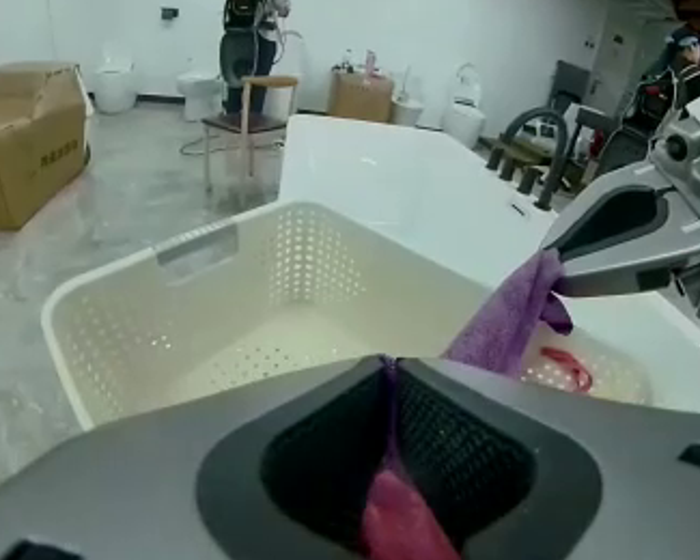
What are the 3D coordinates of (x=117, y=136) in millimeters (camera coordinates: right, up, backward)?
(-2047, 1103, -2367)

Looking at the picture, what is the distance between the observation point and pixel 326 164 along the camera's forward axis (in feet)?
3.081

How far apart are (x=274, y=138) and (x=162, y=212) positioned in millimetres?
1497

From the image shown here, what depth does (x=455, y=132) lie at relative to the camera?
3679 mm

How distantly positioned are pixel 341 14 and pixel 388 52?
75.6 cm

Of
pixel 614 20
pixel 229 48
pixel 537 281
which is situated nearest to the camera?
pixel 537 281

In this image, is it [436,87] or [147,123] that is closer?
[147,123]

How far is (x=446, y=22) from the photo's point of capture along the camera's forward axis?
3.118m

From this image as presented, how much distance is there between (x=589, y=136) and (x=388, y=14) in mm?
2796

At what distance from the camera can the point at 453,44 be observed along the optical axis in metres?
3.303

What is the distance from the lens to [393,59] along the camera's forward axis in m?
3.389

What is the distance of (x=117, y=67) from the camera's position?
2.824 meters

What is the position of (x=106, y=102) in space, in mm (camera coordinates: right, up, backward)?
(-2724, 1733, -2821)

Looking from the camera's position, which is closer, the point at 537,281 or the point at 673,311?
the point at 537,281

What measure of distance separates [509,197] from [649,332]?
0.573m

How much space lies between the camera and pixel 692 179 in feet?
0.387

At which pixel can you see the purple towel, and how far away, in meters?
[513,317], 0.169 meters

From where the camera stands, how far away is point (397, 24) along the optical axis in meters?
3.110
